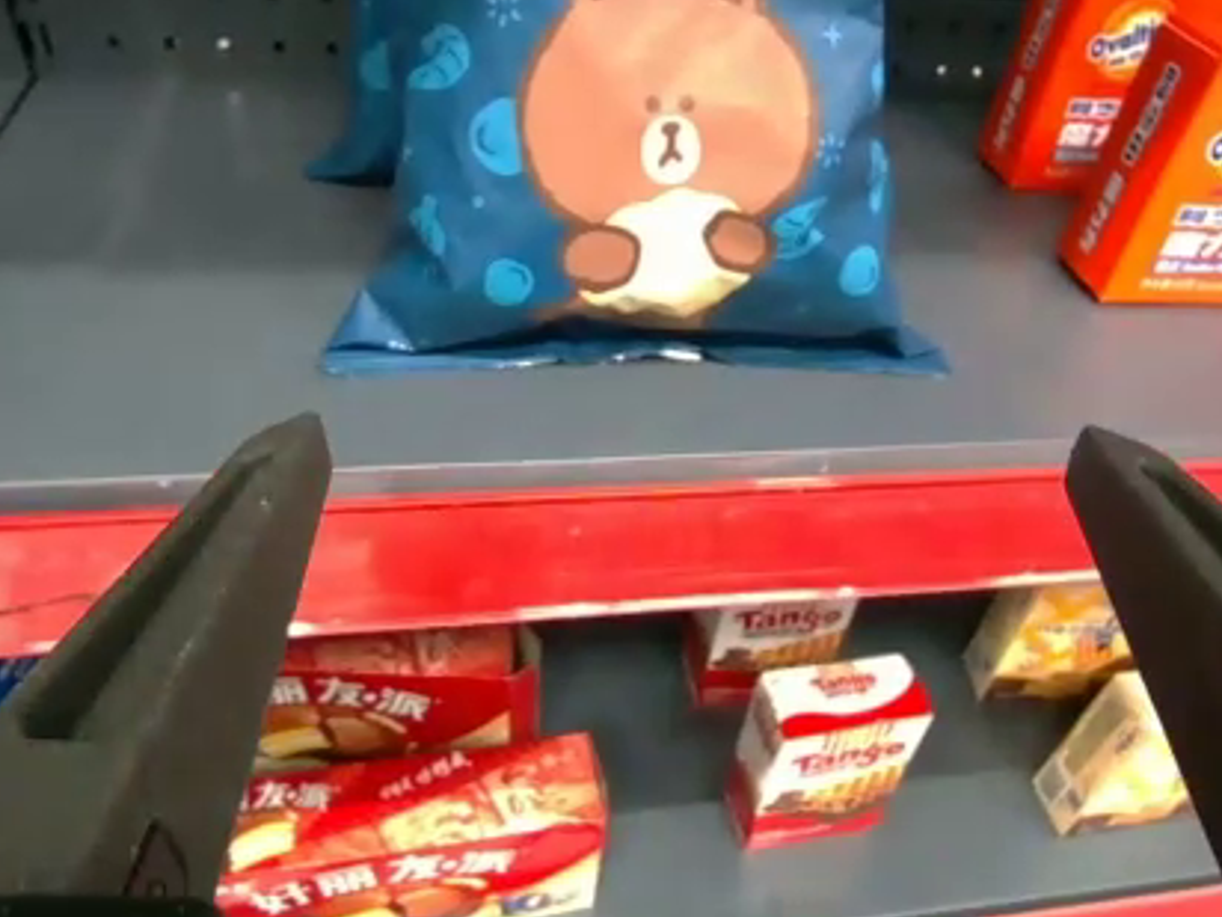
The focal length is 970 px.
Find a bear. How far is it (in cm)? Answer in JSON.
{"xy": [615, 152], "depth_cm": 27.5}
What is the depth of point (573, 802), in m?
0.514
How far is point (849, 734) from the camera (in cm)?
57.5
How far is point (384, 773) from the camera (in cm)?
50.4
